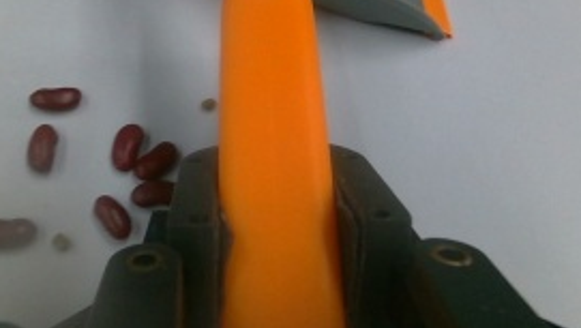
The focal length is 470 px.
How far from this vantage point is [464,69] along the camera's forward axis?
214 mm

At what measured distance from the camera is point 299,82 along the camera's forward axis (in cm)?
8.7

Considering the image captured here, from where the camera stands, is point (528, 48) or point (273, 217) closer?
point (273, 217)

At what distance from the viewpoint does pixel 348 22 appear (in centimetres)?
20.3

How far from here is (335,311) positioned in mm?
78

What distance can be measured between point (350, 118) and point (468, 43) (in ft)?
0.255

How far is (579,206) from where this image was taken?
0.202 meters

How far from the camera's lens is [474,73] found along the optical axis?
214 millimetres

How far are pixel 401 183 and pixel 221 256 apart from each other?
0.371 feet

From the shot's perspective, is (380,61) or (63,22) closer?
(63,22)

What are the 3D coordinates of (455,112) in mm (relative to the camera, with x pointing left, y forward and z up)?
(-67, 202, 21)

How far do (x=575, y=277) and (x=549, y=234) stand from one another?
1.7 centimetres

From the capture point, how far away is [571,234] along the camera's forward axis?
19.4cm

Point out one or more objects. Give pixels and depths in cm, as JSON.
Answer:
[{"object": "orange brush", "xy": [273, 168], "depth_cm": 8.3}]

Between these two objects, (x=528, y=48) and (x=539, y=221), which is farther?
(x=528, y=48)

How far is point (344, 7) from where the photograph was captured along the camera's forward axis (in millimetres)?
196

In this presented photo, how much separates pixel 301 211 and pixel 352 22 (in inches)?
5.62

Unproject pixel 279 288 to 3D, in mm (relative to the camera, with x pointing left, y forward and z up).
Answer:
(2, 77, -20)
